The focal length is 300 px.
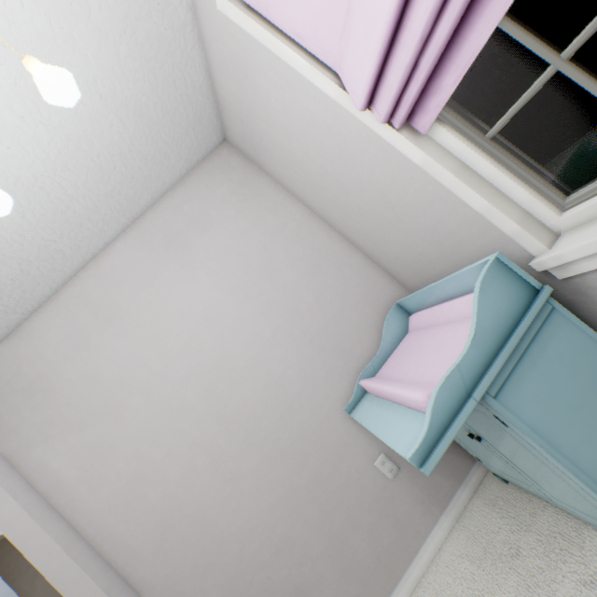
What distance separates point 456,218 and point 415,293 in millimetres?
444

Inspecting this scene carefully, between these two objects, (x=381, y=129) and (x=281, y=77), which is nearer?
(x=381, y=129)

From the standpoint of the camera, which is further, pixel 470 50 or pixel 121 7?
pixel 121 7

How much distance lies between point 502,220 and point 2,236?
76.4 inches

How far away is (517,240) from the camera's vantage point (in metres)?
1.03

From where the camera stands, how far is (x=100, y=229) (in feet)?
5.40

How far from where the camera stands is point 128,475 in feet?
5.10

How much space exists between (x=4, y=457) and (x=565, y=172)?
18.4m

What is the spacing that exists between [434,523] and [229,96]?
2.52 m

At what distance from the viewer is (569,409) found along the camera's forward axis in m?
0.87

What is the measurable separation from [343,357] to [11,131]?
1.72m

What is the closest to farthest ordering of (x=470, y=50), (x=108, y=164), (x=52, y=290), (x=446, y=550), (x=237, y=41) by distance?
(x=470, y=50) < (x=237, y=41) < (x=108, y=164) < (x=446, y=550) < (x=52, y=290)

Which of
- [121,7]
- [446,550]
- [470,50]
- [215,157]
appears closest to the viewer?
[470,50]

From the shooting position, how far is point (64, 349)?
165 centimetres

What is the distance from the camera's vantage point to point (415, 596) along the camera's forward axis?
4.93 feet

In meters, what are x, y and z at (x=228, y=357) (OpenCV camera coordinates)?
(-0.40, 0.34, 1.71)

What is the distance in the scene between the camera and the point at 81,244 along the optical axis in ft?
5.29

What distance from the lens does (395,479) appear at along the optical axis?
5.38 feet

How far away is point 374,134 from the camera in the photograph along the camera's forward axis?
1103 mm

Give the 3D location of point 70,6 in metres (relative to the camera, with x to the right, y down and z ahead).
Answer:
(-0.71, -0.91, 0.93)

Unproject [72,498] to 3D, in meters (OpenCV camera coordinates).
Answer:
(-1.15, 1.02, 1.52)

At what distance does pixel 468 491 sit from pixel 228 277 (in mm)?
1821
